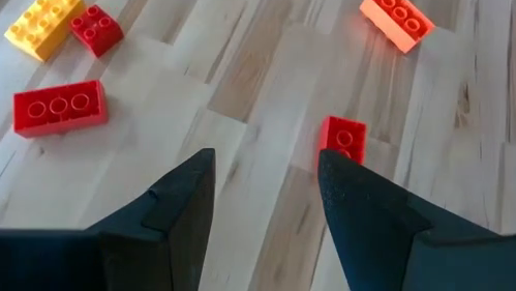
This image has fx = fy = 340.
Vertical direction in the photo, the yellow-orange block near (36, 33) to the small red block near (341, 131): down.
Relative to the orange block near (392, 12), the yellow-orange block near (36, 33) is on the left in the image.
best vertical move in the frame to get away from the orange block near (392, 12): down
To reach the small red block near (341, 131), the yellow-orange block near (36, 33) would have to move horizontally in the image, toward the right.
